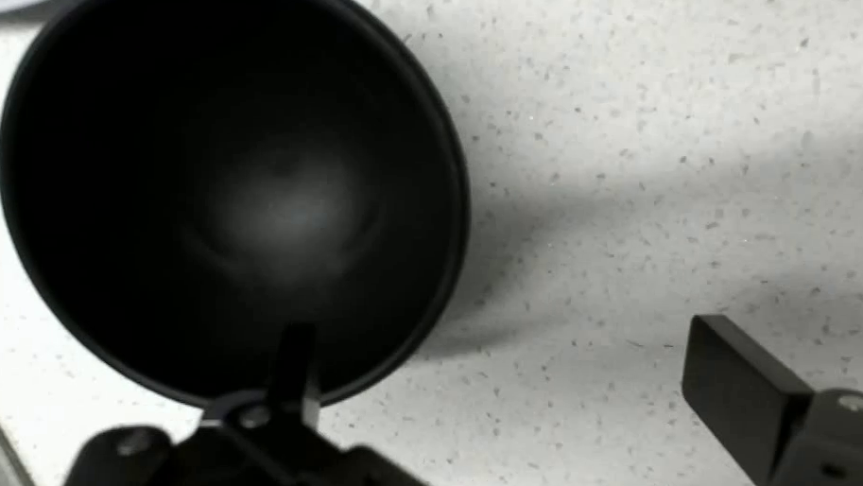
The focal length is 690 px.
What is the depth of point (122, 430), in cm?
11.0
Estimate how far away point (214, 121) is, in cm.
21.4
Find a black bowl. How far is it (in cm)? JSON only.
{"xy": [230, 155], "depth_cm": 22.1}
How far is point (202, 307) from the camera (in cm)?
21.9
